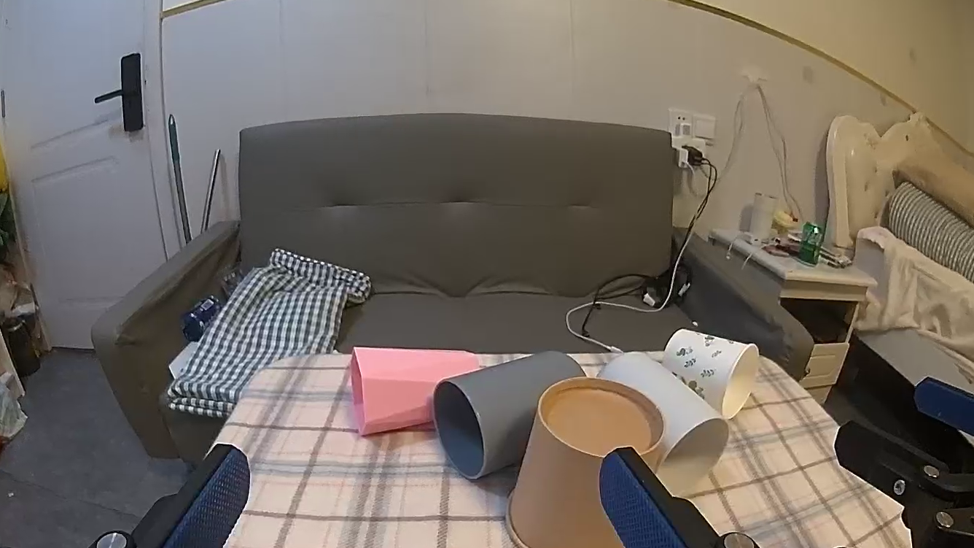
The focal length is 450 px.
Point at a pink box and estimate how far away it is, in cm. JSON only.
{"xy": [393, 383], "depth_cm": 32.0}
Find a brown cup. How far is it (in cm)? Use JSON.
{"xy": [558, 525], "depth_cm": 21.9}
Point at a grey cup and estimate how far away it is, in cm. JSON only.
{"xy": [485, 409], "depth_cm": 27.2}
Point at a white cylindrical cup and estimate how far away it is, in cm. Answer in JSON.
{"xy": [721, 370], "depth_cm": 32.2}
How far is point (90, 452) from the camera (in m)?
0.984
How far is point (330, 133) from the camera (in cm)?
104.1
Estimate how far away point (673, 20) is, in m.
0.919
